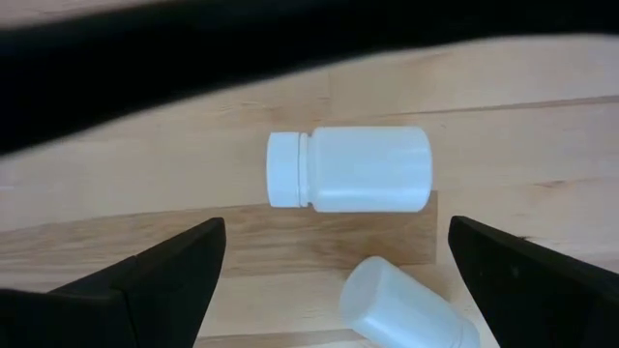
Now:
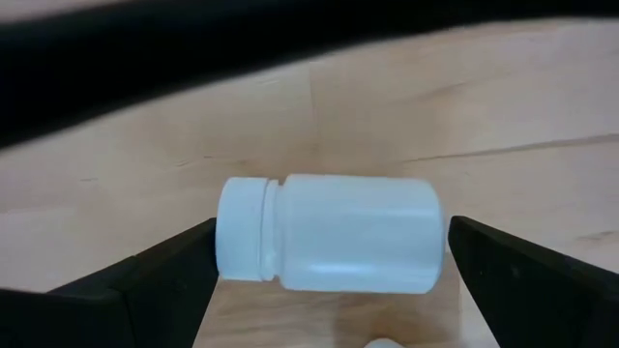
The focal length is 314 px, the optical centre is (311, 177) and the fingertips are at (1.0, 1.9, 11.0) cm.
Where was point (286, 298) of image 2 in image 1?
[299, 222]
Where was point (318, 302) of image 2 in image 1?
[323, 225]
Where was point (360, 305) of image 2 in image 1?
[354, 230]
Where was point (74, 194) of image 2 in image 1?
[140, 131]
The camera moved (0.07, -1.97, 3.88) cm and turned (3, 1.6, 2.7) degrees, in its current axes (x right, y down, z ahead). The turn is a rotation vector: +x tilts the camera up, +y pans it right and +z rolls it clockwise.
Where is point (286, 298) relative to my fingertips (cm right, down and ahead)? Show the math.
In image 1: (299, 222)
Lens distortion: small
With the camera's turn undone = (299, 222) rotated by (-3, -1.6, -2.7) degrees = (293, 240)
Shift in y = 240 - 298 = -58 px
Pixels from centre = 240 - 177 = 63 px
Depth = (focal length × move down - pixels from centre × move ahead) / shift = (314 × (-1.97) - 63 × 3.88) / (-58) = (-618.58 - 244.44) / (-58) = -863.02 / (-58) = 14.9 cm
Right of the camera = (x - centre x) × depth / focal length = (286 - 311) × 14.9 / 314 = -1.2 cm
Down from the camera = (y - centre y) × depth / focal length = (298 - 177) × 14.9 / 314 = 5.7 cm
Offset = (right, down, depth) - fingertips = (-1.2, 5.7, 14.9) - (1.0, 1.9, 11.0) = (-2.2, 3.8, 3.9) cm
Between the fingers? no
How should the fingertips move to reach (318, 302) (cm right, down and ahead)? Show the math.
In image 1: (323, 225)
Lens distortion: small
With the camera's turn undone = (323, 225) rotated by (-3, -1.6, -2.7) degrees = (317, 242)
Shift in y = 242 - 302 = -60 px
Pixels from centre = 242 - 177 = 65 px
Depth = (focal length × move down - pixels from centre × move ahead) / shift = (314 × (-1.97) - 65 × 3.88) / (-60) = (-618.58 - 252.2) / (-60) = -870.78 / (-60) = 14.5 cm
Right of the camera = (x - centre x) × depth / focal length = (318 - 311) × 14.5 / 314 = 0.3 cm
Down from the camera = (y - centre y) × depth / focal length = (302 - 177) × 14.5 / 314 = 5.8 cm
Offset = (right, down, depth) - fingertips = (0.3, 5.8, 14.5) - (1.0, 1.9, 11.0) = (-0.7, 3.9, 3.5) cm
Between the fingers? no
